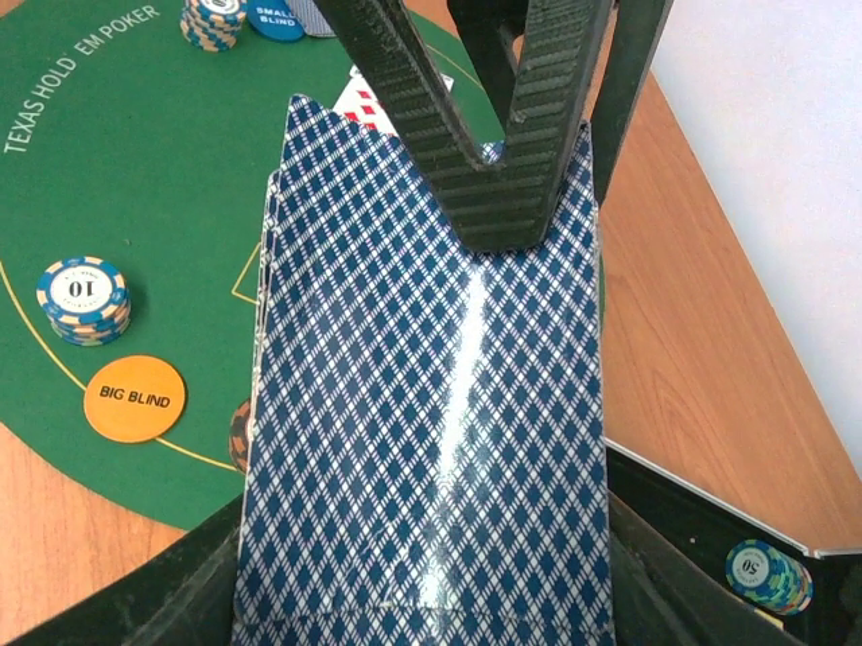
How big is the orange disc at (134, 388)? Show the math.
True size ≈ 4.8 cm
Endpoints: (134, 355), (134, 442)
Size in pixels = 442 - 355 = 87 px
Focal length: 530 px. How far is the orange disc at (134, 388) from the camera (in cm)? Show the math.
Distance from the camera = focal length × true size / size in pixels = 530 × 4.8 / 87 = 29.2 cm
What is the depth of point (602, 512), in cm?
7.3
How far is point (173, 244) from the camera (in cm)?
33.1
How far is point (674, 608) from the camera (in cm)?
5.5
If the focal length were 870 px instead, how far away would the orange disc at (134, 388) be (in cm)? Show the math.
Distance from the camera = focal length × true size / size in pixels = 870 × 4.8 / 87 = 48.0 cm
